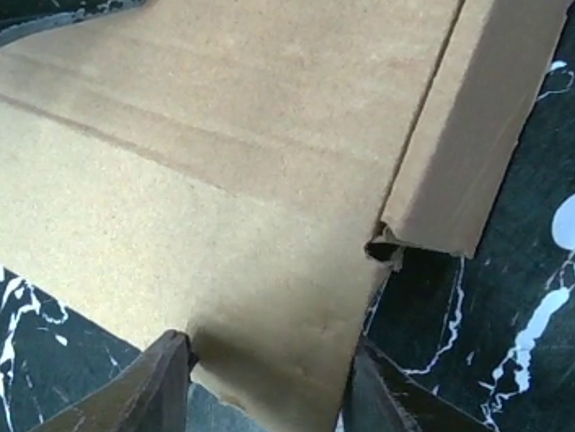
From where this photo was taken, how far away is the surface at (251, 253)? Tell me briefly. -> Somewhere near 0.133 metres.
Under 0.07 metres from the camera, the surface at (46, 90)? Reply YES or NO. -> NO.
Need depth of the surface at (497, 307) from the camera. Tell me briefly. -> The surface at (497, 307) sits about 0.154 metres away.
